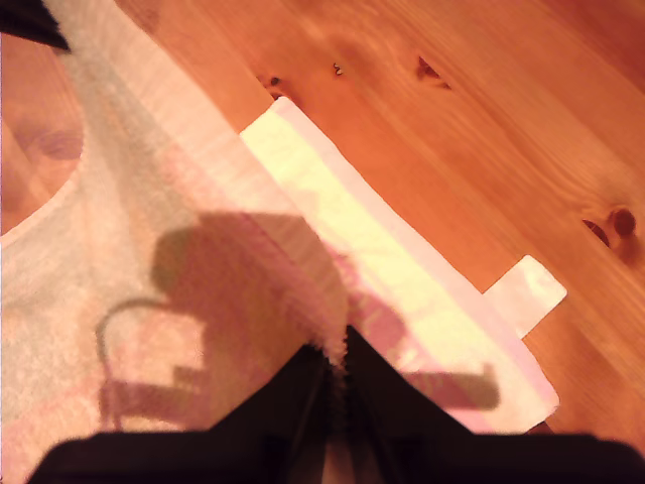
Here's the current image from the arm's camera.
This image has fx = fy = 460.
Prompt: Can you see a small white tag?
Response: Yes

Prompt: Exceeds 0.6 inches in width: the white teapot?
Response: I can't find the white teapot in this picture.

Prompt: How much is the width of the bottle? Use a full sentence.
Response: There isn't a bottle in this view.

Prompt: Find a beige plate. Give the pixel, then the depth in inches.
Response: I can't tell, because I don't see any beige plate.

